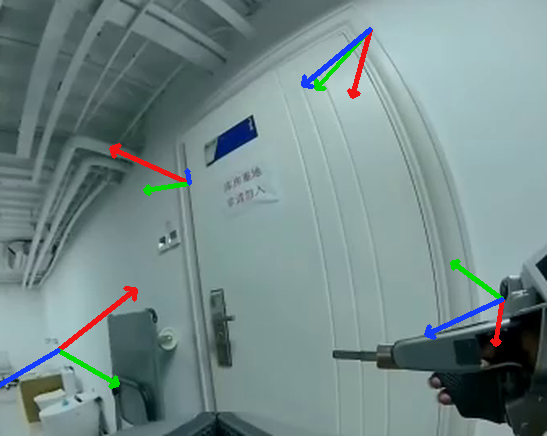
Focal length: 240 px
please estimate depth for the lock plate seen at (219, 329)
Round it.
0.9 metres.
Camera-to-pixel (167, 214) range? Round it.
1.3 metres.
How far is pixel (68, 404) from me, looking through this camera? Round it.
1.4 metres.
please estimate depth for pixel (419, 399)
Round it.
0.6 metres.
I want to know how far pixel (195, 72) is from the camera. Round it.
1.4 metres.
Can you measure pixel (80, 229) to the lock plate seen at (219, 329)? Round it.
2.4 metres.
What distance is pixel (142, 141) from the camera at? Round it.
1.7 metres.
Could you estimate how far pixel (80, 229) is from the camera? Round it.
2.3 metres.
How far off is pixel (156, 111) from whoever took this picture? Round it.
1.6 metres.
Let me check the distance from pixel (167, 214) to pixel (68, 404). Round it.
2.3 metres.
